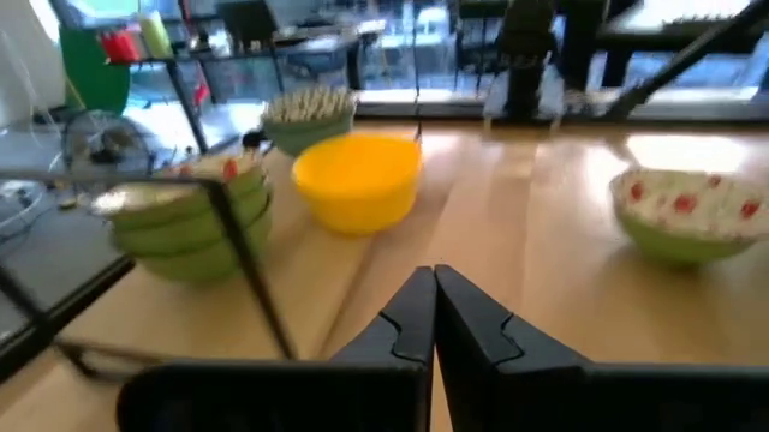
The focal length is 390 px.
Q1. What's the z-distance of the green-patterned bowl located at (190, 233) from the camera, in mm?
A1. 252 mm.

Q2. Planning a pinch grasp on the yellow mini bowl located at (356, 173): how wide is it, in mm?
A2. 105 mm.

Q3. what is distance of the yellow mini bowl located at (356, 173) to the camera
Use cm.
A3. 39.6 cm.

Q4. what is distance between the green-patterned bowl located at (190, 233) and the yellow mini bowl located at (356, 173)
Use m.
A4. 0.182 m.

